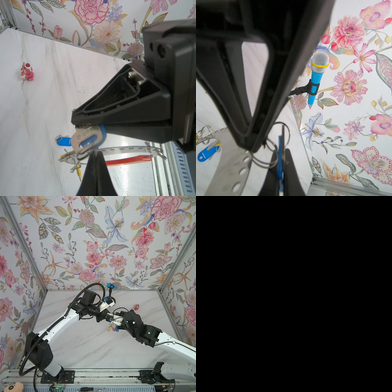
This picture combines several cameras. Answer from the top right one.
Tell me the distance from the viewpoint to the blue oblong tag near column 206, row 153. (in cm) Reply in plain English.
About 24.3 cm from the camera.
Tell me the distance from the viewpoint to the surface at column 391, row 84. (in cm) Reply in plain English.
About 47.2 cm from the camera.
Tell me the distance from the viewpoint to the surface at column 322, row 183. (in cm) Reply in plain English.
About 69.8 cm from the camera.
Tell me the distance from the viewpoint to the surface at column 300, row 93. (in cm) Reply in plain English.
About 40.8 cm from the camera.
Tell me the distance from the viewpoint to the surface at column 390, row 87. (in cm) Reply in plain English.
About 47.6 cm from the camera.
